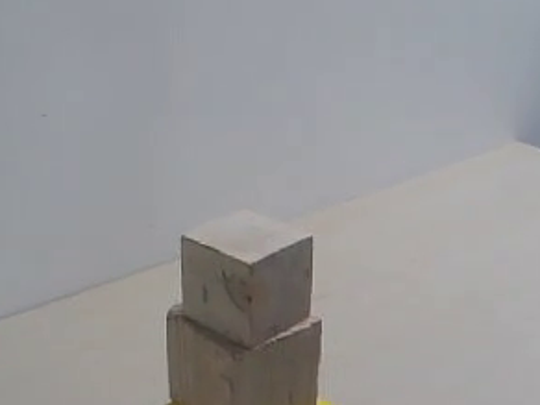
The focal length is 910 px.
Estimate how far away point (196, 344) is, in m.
0.383
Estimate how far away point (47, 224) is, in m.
0.763
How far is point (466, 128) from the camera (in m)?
1.064
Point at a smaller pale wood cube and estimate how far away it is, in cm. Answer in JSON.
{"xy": [246, 261], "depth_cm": 35.1}
